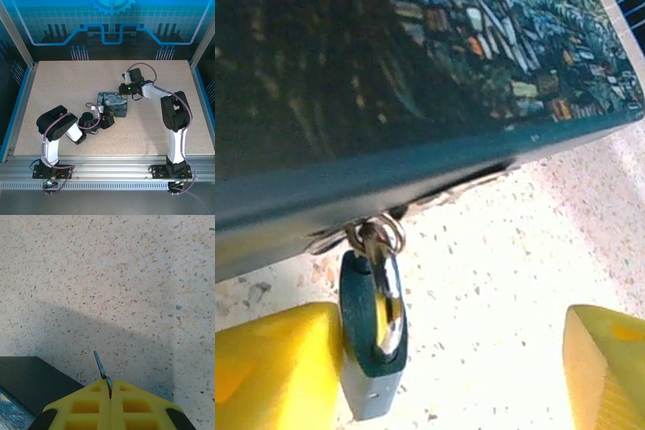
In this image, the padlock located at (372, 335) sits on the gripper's left.
